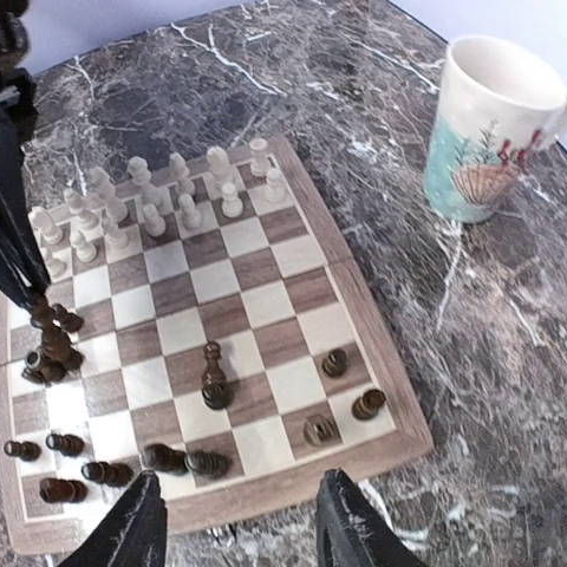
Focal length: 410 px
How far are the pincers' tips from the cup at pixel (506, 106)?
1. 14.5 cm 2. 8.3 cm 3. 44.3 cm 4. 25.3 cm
4. 25.3 cm
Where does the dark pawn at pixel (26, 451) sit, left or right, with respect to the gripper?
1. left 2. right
1. left
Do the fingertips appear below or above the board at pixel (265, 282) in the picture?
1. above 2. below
2. below
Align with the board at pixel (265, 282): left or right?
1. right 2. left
1. right
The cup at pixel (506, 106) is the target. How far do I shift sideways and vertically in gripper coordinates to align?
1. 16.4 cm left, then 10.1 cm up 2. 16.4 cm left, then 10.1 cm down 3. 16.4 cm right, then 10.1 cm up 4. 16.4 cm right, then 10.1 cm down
3. 16.4 cm right, then 10.1 cm up
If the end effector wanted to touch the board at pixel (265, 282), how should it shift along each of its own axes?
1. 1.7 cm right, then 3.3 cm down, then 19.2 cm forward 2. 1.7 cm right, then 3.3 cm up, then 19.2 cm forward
1. 1.7 cm right, then 3.3 cm down, then 19.2 cm forward
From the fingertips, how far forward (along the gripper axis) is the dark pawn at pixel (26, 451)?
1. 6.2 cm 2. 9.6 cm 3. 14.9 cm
2. 9.6 cm
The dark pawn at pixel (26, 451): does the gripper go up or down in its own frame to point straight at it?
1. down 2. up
1. down
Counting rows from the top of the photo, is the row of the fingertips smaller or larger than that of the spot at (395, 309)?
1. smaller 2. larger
2. larger
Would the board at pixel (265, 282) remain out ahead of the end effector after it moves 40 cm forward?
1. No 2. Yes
1. No
